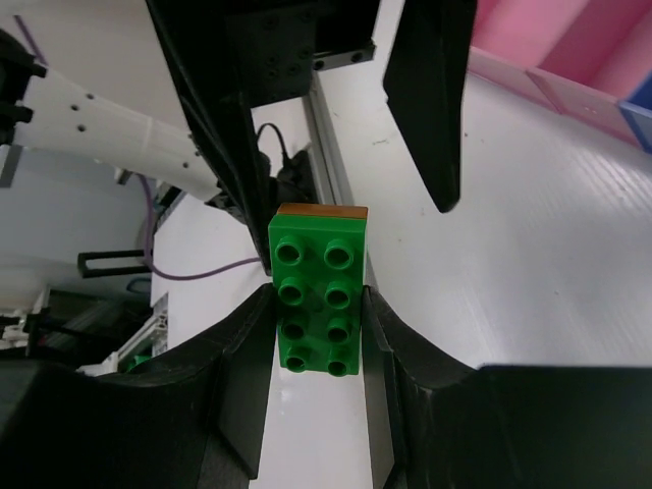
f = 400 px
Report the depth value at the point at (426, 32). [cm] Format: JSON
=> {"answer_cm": 15.3}
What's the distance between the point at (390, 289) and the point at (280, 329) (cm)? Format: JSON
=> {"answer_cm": 30.3}
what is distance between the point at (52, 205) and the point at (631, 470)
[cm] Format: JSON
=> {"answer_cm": 276.1}
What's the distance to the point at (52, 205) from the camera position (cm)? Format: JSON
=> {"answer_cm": 224.7}
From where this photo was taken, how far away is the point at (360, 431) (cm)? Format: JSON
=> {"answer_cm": 40.6}
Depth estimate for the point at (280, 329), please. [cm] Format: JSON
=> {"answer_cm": 14.7}
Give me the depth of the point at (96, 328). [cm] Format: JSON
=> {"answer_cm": 259.0}
